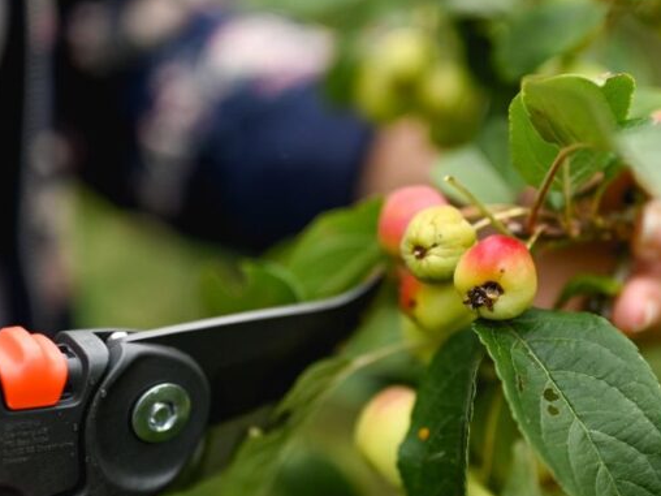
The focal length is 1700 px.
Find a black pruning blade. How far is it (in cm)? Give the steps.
Location: (263, 346)
Endpoints: (128, 341), (370, 303)
Size in pixels = √((370 − 128)² + (341 − 303)²) = 245 px
Physical size ≈ 5.9 cm
Depth = focal length × physical size ÷ size in pixels = 1700 × 5.9 ÷ 245 = 40.9 cm
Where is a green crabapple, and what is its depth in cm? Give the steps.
Location: (385, 428)
Endpoints: (376, 471), (393, 385)
Size in pixels = √((393 − 376)² + (471 − 385)²) = 88 px
Physical size ≈ 2.1 cm
Depth = focal length × physical size ÷ size in pixels = 1700 × 2.1 ÷ 88 = 40.6 cm
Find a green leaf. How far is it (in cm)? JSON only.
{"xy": [445, 460], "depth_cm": 36.1}
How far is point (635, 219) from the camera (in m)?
0.409
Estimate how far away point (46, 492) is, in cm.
36.4
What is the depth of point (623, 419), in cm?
35.0
